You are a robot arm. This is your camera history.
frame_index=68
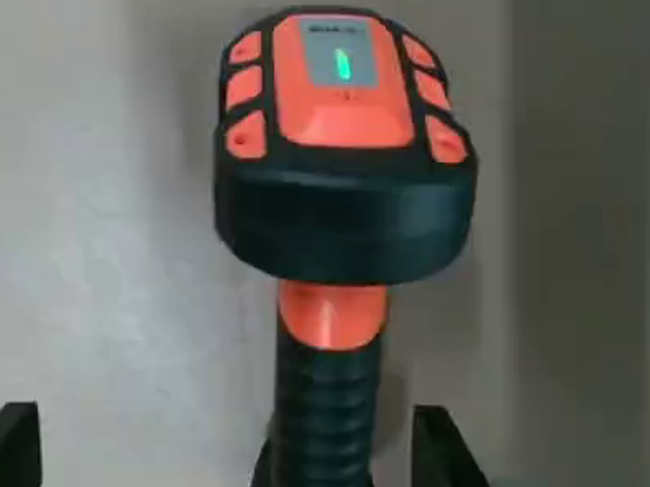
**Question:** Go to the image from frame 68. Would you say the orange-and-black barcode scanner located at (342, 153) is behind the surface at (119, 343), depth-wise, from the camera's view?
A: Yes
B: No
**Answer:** B: No

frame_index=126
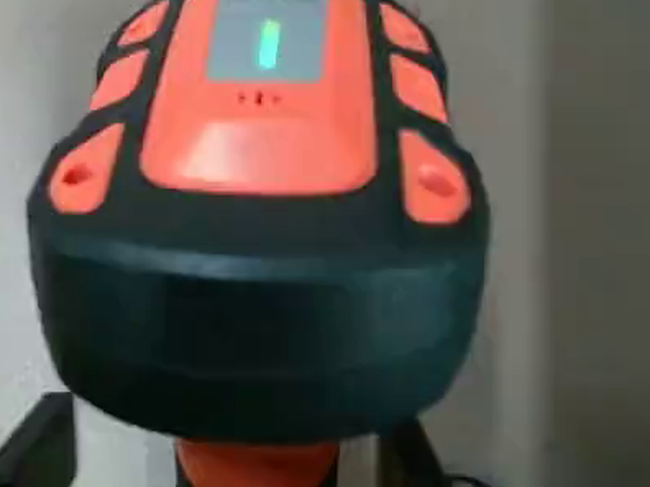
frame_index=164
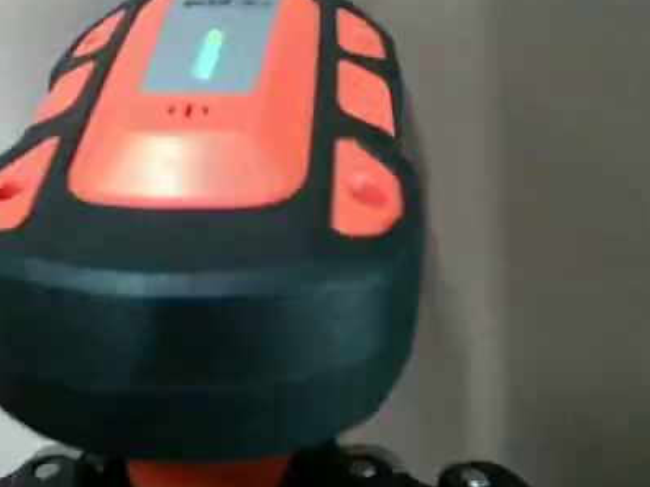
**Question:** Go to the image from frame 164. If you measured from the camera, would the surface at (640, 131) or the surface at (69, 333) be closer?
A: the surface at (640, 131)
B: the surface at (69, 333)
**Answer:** B: the surface at (69, 333)

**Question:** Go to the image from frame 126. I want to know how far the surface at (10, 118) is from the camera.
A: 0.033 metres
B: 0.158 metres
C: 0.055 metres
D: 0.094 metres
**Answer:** B: 0.158 metres

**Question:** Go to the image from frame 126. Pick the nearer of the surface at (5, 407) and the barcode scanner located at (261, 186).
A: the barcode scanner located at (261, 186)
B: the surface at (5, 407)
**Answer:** A: the barcode scanner located at (261, 186)

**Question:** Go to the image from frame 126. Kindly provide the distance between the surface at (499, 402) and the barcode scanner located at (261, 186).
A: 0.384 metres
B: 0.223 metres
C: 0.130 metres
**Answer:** C: 0.130 metres

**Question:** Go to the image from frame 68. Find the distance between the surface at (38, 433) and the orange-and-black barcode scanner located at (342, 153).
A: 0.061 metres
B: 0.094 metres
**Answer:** B: 0.094 metres

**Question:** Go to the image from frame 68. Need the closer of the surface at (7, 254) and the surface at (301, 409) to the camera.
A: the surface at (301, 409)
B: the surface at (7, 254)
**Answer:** A: the surface at (301, 409)

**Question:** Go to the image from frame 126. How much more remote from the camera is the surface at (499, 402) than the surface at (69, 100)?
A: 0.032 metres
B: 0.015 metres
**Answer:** A: 0.032 metres

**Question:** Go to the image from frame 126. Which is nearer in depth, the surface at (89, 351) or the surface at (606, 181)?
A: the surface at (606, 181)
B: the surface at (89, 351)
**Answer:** B: the surface at (89, 351)

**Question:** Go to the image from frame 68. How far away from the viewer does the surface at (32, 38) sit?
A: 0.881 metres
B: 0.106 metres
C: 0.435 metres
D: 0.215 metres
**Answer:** D: 0.215 metres

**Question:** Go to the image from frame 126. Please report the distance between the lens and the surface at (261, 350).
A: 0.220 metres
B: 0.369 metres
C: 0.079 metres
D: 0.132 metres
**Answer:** C: 0.079 metres

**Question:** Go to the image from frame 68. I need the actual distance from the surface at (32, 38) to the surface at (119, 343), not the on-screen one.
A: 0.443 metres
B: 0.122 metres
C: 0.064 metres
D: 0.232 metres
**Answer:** B: 0.122 metres

